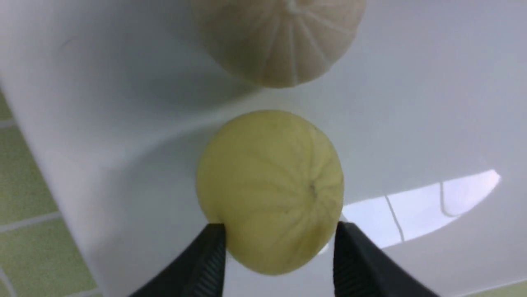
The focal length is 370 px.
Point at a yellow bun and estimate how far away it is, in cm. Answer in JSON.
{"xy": [269, 180], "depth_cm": 10.9}
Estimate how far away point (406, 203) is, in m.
0.17
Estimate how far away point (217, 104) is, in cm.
13.9
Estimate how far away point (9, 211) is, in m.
0.15
